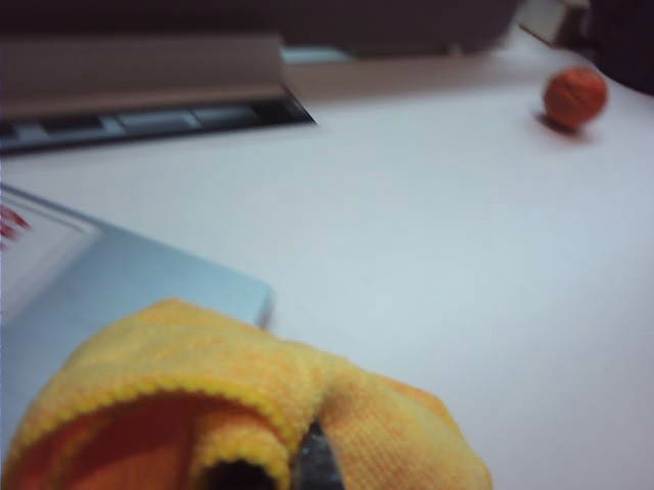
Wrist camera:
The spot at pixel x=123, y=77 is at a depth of 482mm.
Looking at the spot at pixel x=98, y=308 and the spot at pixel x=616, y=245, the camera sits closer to the spot at pixel x=98, y=308.
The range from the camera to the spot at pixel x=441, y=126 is 578mm.
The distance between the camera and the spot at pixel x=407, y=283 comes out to 379mm.
